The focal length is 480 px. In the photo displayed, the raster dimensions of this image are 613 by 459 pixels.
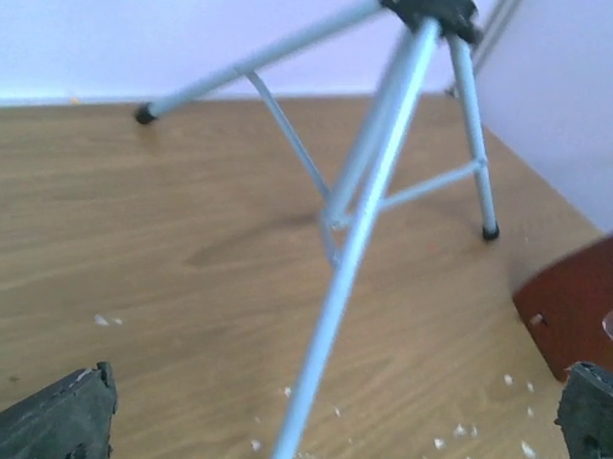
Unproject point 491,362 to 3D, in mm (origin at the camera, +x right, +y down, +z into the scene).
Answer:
(168, 120, 424)

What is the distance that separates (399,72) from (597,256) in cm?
25.6

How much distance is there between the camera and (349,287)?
279mm

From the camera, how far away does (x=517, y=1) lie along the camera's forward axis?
0.735m

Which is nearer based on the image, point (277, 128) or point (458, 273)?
point (458, 273)

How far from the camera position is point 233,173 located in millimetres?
496

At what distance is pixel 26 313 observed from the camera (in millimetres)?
331

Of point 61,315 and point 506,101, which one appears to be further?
point 506,101

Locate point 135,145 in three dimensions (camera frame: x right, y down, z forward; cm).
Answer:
(-16.9, -8.4, 48.2)

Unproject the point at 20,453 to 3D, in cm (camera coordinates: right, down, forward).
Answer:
(-4.1, 3.2, 7.1)

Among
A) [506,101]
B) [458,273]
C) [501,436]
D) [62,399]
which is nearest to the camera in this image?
[62,399]

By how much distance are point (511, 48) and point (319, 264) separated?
0.560 meters

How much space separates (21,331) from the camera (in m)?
0.321

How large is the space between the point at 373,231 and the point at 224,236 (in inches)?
6.23

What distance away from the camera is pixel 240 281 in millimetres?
404

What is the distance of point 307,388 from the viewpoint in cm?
27.8

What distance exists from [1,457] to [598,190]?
0.787 m

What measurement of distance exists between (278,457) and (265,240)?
0.208 meters

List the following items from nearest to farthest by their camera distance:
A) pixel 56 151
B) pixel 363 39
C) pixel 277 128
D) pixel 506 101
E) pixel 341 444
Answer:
pixel 341 444 < pixel 56 151 < pixel 277 128 < pixel 363 39 < pixel 506 101

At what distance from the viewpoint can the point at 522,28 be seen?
2.426 ft

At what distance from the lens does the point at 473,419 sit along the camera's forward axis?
0.376 meters

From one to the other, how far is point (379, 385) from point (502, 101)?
605 mm

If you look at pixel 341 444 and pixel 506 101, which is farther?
pixel 506 101
